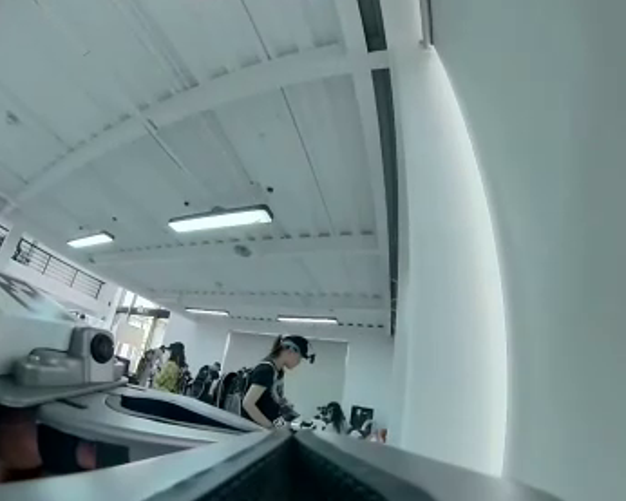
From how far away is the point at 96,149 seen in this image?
1.972m

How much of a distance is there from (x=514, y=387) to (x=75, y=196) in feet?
13.571

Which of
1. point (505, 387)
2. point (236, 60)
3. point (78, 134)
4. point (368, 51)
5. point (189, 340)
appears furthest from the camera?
point (189, 340)

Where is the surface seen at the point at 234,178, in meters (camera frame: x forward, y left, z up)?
(2.458, 0.714, 0.677)

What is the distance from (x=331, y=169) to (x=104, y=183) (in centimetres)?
242.6

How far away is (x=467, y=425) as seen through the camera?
1.296 feet

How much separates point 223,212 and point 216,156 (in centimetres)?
49.1

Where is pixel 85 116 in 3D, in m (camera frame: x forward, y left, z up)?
(1.858, 1.905, 1.225)

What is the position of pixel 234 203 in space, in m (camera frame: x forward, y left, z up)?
(2.761, 0.802, 0.495)

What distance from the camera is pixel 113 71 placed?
154.7 cm

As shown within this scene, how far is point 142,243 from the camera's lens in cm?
364.7

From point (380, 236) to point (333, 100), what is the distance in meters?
1.335

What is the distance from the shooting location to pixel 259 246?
3305 mm

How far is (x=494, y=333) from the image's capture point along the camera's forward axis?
0.458 m

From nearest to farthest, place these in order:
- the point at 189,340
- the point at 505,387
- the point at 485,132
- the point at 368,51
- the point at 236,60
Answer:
1. the point at 505,387
2. the point at 485,132
3. the point at 368,51
4. the point at 236,60
5. the point at 189,340

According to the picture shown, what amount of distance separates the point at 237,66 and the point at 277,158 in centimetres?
79.0

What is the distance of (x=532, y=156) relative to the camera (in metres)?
0.346

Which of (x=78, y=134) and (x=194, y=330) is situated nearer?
(x=78, y=134)

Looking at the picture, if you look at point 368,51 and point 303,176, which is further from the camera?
point 303,176

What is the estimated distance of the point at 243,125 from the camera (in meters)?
1.982

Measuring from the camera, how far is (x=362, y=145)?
201.4cm

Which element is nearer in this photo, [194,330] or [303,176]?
[303,176]

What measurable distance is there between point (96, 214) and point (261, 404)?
3.324 m
